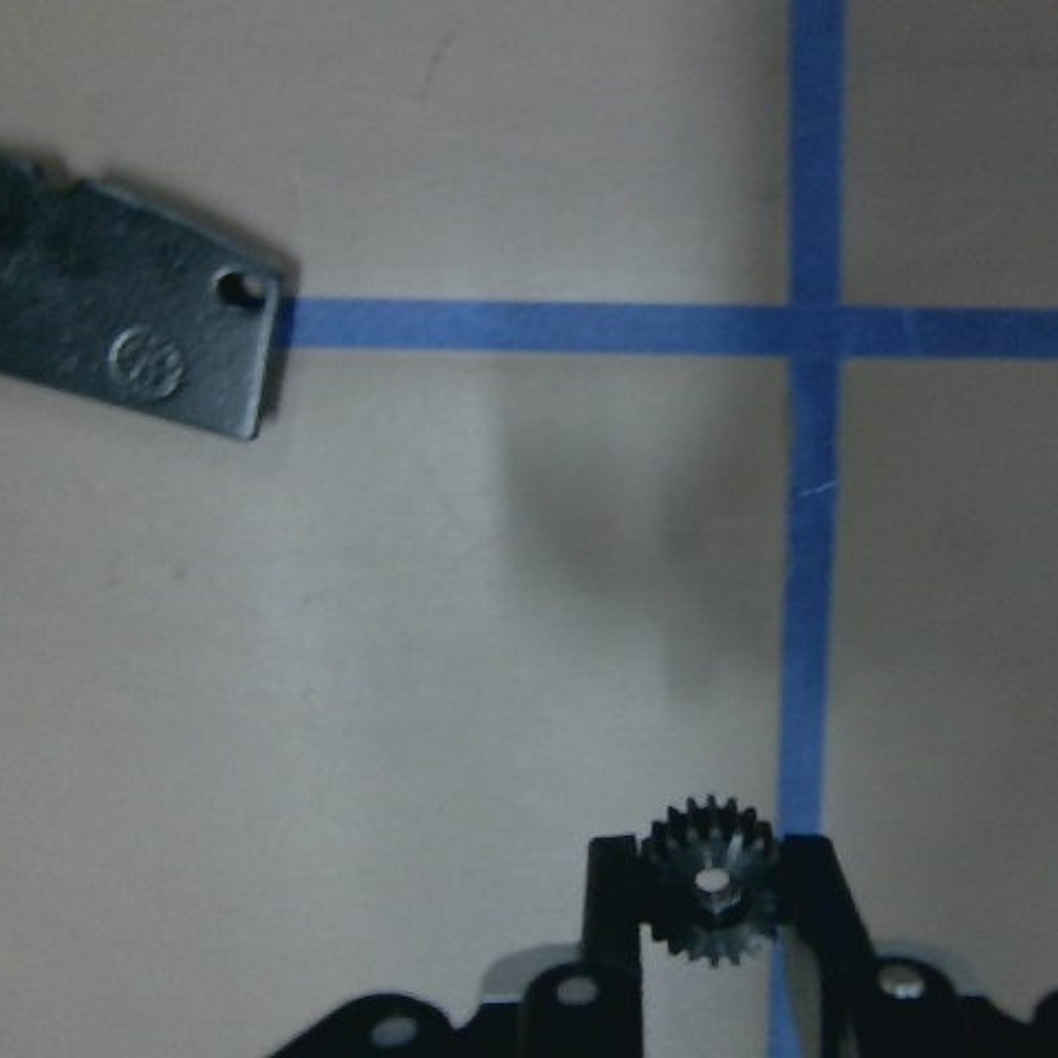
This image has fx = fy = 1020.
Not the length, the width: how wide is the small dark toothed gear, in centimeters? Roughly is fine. 2 centimeters
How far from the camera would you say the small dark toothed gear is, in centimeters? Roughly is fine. 15 centimeters
